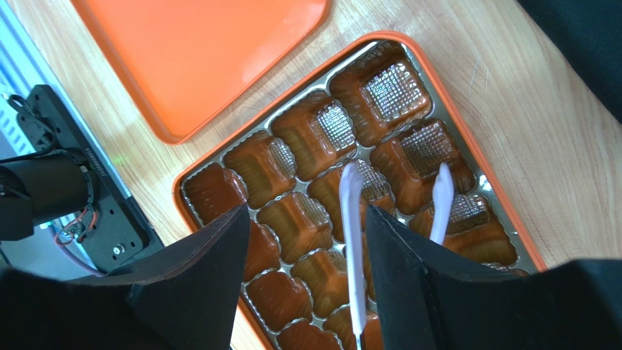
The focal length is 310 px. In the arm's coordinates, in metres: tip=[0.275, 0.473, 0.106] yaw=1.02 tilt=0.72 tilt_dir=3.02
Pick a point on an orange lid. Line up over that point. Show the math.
Orange lid: pixel (191, 49)
Where the gripper would land: (338, 179)
Gap right in the image ≈ -0.127 m
Gap up in the image ≈ 0.090 m
Image right, in the arm's axes = (cos(yaw), sin(yaw)) = (cos(1.02), sin(1.02)) = (0.523, 0.852)
Image up, in the arm's axes = (-sin(yaw), cos(yaw)) = (-0.852, 0.523)
Move = gap right * image right + gap up * image up = -0.127 * (0.523, 0.852) + 0.090 * (-0.852, 0.523) = (-0.143, -0.061) m
Target = tip + move = (0.275, 0.473) + (-0.143, -0.061) = (0.132, 0.412) m
Distance to move = sqrt((-0.143)^2 + (-0.061)^2) = 0.155 m
Lined up to begin with (within 0.02 m)? 0.155 >= 0.02, so no
